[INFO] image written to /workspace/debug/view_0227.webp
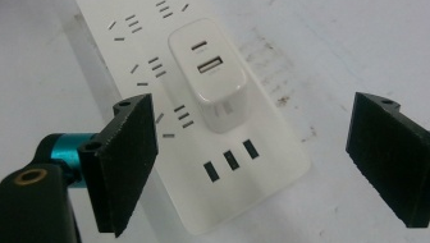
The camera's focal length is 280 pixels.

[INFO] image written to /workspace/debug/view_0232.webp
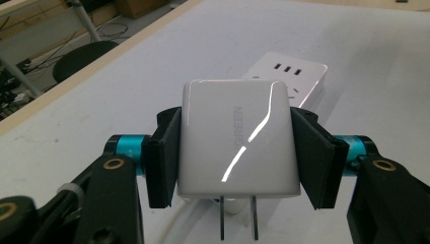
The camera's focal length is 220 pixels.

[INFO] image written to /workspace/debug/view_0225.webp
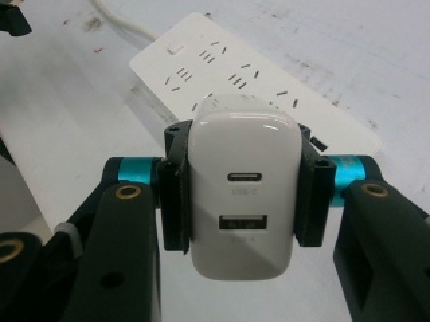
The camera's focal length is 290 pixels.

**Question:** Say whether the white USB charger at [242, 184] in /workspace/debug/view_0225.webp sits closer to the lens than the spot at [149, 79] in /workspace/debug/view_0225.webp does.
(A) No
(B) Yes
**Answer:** B

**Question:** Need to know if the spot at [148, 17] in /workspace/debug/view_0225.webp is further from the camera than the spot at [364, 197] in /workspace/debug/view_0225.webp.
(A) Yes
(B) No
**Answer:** A

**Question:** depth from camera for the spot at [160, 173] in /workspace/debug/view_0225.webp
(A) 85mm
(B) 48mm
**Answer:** A

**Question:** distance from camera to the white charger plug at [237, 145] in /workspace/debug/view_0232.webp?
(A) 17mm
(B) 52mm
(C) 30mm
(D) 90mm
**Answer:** D

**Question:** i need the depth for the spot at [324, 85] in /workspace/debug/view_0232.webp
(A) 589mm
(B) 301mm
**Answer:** B

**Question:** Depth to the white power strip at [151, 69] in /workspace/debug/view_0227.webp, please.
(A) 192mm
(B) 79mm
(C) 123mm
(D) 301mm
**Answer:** A

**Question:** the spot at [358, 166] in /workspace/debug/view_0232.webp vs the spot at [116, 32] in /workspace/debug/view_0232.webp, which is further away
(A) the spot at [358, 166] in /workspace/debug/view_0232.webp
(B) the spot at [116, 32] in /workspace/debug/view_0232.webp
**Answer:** B

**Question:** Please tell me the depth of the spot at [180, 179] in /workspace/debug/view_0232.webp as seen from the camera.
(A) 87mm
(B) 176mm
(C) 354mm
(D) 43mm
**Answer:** A

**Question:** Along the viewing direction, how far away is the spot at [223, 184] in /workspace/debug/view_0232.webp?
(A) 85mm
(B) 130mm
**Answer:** A

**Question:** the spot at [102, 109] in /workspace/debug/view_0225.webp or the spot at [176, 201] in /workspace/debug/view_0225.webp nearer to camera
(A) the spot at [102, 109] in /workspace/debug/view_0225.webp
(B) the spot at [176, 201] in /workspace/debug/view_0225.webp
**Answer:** B

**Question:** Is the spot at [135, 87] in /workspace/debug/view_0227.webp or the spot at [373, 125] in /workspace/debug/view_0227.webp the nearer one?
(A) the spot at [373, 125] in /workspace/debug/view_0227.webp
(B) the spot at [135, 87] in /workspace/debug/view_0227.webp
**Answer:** A

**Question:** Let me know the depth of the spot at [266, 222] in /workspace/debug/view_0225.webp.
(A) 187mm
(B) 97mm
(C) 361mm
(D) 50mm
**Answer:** B

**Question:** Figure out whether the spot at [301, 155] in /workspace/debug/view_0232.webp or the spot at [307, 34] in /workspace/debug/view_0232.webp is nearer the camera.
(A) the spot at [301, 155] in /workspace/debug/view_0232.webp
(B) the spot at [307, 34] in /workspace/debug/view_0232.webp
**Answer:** A

